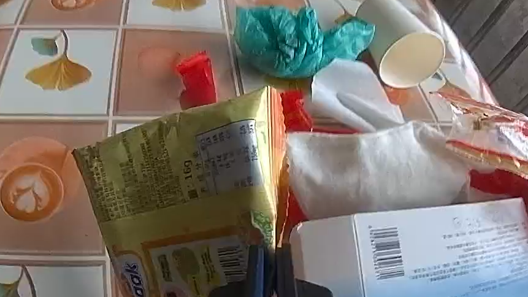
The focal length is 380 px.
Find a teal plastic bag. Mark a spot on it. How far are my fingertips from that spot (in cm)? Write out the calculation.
Where the fingertips would meet: at (270, 262), depth: about 13.1 cm
Teal plastic bag: at (284, 43), depth: about 27.9 cm
Forward = object depth - fingertip depth = 27.9 - 13.1 = 14.8 cm
Right of the fingertips: about 1.0 cm
Down from the fingertips: about -12.7 cm
Straight-line distance = sqrt(forward^2 + right^2 + down^2) = sqrt(14.8^2 + 1.0^2 + (-12.7)^2) = 19.5 cm
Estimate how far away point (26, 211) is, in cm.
19.2
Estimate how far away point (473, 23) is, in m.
1.108
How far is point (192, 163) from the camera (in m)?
0.132
